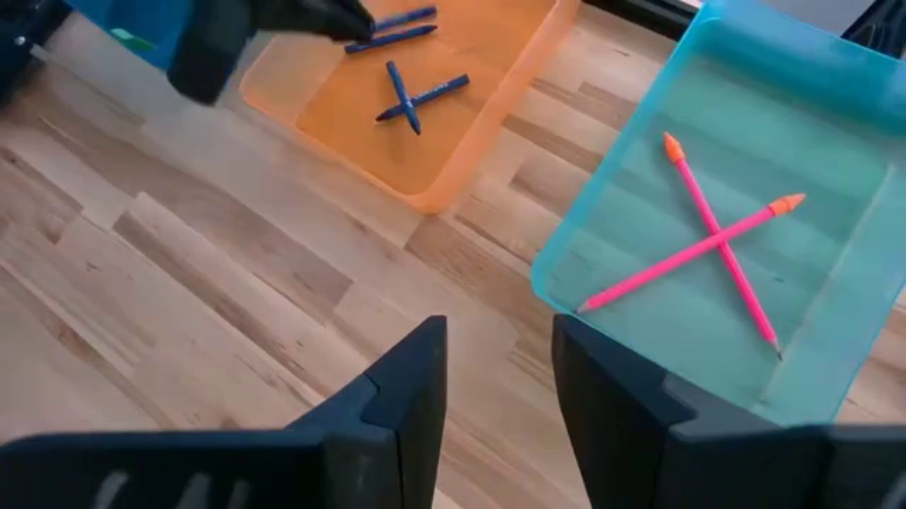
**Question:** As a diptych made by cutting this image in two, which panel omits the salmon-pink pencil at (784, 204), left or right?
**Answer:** left

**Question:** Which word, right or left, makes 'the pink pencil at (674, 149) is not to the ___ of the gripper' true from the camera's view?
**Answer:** left

